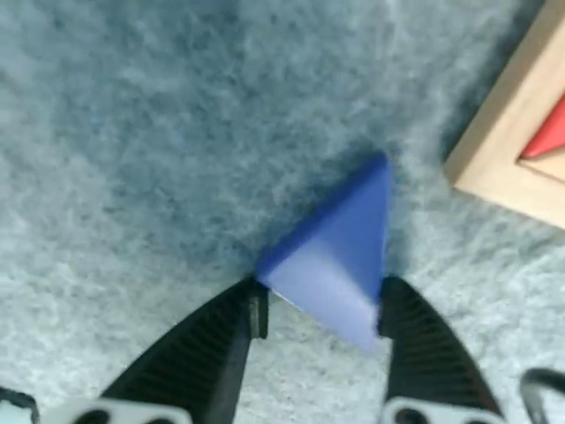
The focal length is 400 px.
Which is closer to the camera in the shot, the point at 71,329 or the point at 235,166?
the point at 235,166

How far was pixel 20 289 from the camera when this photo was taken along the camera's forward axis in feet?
0.375

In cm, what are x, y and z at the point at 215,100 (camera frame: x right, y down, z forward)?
(-1.7, -2.5, 8.9)

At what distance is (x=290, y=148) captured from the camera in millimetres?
95

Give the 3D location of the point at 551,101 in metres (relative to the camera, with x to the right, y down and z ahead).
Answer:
(0.053, -0.023, 0.081)

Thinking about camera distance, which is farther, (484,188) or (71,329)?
(71,329)

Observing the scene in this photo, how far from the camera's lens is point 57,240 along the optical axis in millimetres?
107

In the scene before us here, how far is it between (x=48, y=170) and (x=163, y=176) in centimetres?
2.7

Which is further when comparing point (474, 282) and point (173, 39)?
point (474, 282)

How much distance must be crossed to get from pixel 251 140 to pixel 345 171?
0.024 meters

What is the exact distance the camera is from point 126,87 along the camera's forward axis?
8.7 centimetres

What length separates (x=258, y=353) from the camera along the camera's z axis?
0.132 metres

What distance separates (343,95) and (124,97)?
49mm

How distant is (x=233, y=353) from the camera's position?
0.095 m

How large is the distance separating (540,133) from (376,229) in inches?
1.60

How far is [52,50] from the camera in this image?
8.3 cm

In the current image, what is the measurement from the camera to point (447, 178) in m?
0.100

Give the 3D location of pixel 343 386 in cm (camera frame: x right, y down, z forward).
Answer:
(1.8, 6.1, 14.1)

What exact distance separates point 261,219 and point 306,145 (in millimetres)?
24

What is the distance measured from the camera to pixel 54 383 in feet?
0.444

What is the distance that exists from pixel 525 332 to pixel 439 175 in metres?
0.068
